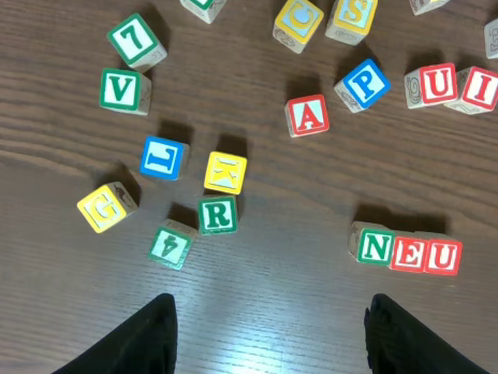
[request] Direction in the image for moving the yellow-faced cube seen at <350, 22> to the yellow cube seen at <226, 167>? Answer up or down.
[reply] down
[request] Which way must the yellow-faced cube seen at <350, 22> move to be centred horizontally in the photo, right or left?
[reply] left
[request] is the green-framed cube seen at <217, 207> more than 0.046 m across
[reply] no
[request] To reach the yellow-faced cube seen at <350, 22>, does the yellow cube seen at <226, 167> need to go left or right, judging by the image?
[reply] right
[request] How do I get the green-framed cube seen at <217, 207> to the location of the yellow cube seen at <226, 167>? Answer in camera directions: left/right, up/down, forward/back. In metres, please. Count right and down and forward as positive.
[reply] [0.008, -0.033, -0.003]
[request] Hey, quick question: would the yellow cube seen at <226, 167> be too wide for the gripper if the fingers open to 0.02 m?
[reply] yes
